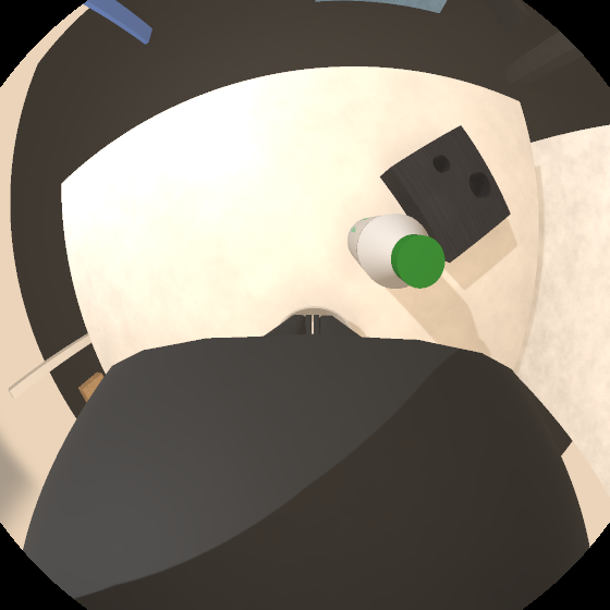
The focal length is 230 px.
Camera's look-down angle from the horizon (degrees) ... 70
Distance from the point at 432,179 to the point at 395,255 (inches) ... 6
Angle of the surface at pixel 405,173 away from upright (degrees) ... 90
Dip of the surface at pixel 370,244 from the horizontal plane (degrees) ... 64
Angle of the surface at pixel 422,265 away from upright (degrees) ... 90
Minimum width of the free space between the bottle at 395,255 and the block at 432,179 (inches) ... 1
